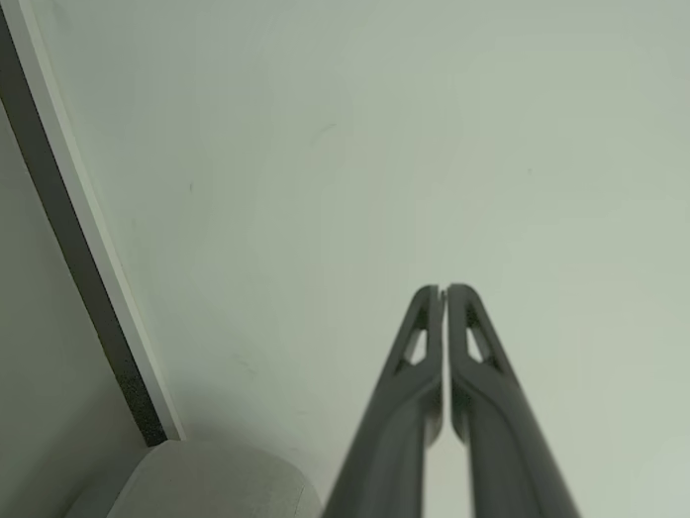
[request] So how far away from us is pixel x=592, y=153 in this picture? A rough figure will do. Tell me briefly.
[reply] Pixel x=592, y=153 sits about 0.53 metres away.
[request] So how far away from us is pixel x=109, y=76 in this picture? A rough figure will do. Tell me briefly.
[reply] I'd estimate 0.59 metres.
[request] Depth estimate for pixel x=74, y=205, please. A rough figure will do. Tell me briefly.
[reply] Around 0.67 metres.
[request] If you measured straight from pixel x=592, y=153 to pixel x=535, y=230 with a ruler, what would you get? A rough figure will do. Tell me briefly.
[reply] The distance is about 0.12 metres.
